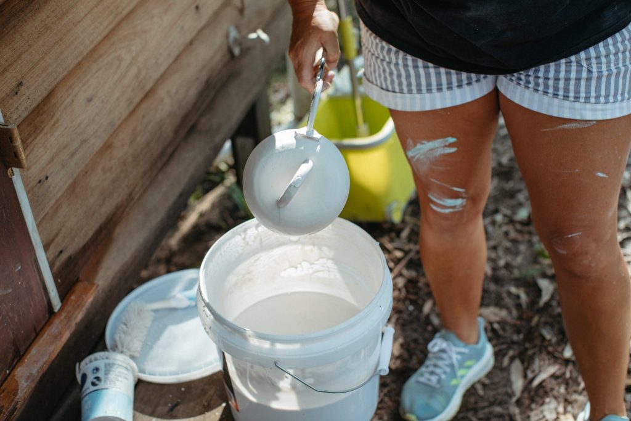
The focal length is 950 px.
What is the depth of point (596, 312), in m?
1.66
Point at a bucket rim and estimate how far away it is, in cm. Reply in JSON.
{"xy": [295, 336], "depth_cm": 153.4}
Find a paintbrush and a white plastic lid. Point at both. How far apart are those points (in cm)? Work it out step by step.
Paintbrush: pixel (145, 319), depth ≈ 195.0 cm
White plastic lid: pixel (169, 333), depth ≈ 194.3 cm
Offset in the image plane ≈ 5.8 cm
Depth offset = 195.0 − 194.3 = 0.7 cm
Total distance = √(offset in the image plane² + depth offset²) = √(5.8² + 0.7²) = 5.8 cm
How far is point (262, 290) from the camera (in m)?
1.90
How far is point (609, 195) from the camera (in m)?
1.57
